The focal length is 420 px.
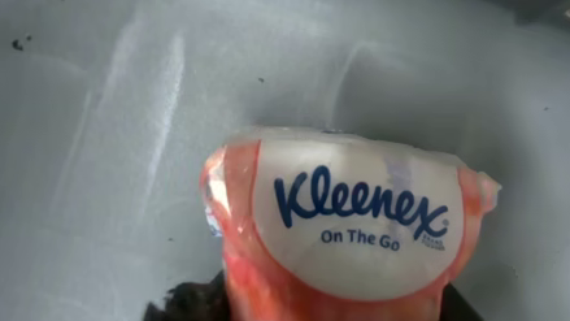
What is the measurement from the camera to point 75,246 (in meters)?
0.135

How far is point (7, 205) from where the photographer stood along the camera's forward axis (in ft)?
0.442

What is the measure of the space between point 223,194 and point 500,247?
0.100m

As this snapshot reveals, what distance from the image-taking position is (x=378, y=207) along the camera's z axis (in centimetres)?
7.8

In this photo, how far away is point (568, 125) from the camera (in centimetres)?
13.2

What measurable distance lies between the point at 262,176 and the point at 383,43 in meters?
0.073

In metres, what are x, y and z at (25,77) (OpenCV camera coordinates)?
(-0.076, -0.025, 0.132)

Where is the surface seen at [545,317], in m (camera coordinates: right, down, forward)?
(0.089, 0.054, 0.136)

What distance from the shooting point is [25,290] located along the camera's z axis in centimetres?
13.6

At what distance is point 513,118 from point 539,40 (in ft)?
0.091

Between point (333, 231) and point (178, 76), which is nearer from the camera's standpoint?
point (333, 231)

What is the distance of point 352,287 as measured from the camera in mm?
76

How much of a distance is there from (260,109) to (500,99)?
0.258 ft

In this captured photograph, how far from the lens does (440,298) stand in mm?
77

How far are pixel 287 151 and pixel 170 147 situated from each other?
2.45 inches

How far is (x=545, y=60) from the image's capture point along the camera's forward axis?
13.0 cm

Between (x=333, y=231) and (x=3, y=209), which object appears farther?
(x=3, y=209)

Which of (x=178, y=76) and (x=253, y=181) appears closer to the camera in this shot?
(x=253, y=181)

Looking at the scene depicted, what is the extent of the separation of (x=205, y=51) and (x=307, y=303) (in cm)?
8.5

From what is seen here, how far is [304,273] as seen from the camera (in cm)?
7.7

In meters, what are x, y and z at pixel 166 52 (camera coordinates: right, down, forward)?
(-0.035, -0.033, 0.131)
